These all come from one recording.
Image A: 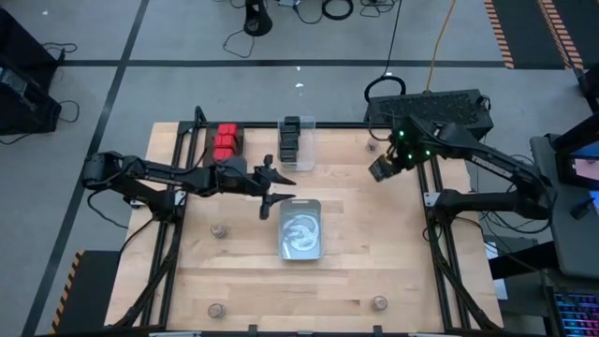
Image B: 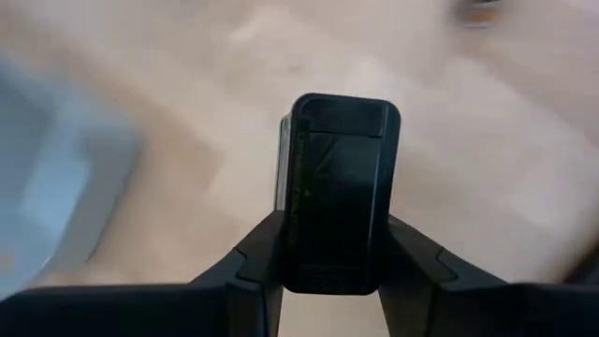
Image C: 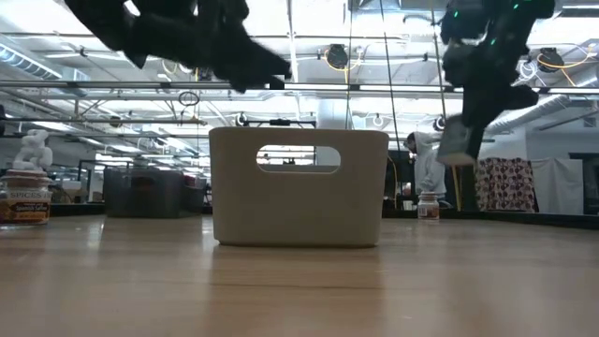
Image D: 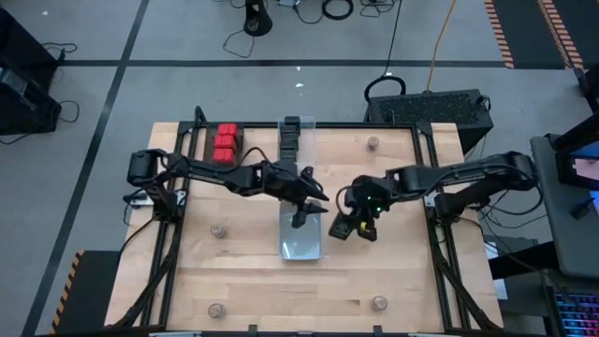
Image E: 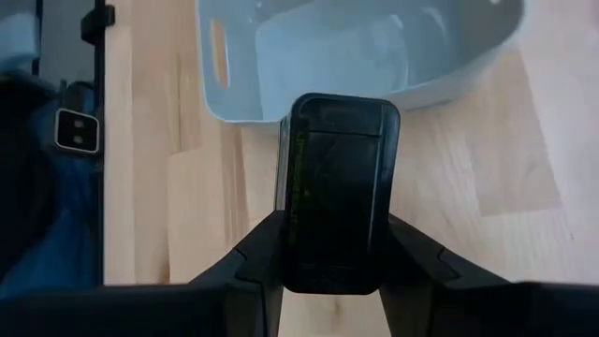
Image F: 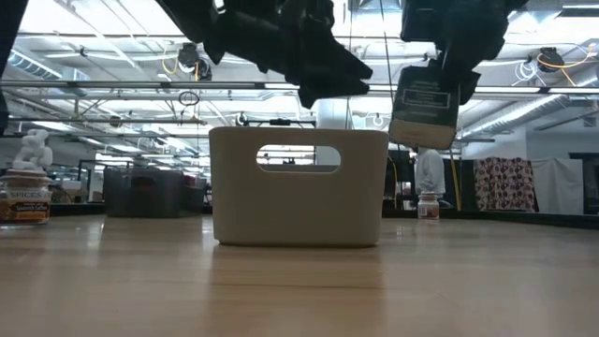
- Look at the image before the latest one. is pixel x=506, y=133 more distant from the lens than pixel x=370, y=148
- yes
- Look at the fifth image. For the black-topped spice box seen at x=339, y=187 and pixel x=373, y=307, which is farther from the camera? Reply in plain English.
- The farther one is pixel x=373, y=307.
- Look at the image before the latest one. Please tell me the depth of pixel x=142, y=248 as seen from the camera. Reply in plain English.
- Pixel x=142, y=248 sits about 31.3cm away.
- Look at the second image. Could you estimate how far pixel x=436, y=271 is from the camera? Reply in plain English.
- Maybe 6.3cm.
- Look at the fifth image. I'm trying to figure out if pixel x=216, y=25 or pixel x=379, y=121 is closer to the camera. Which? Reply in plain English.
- Pixel x=379, y=121 is closer.
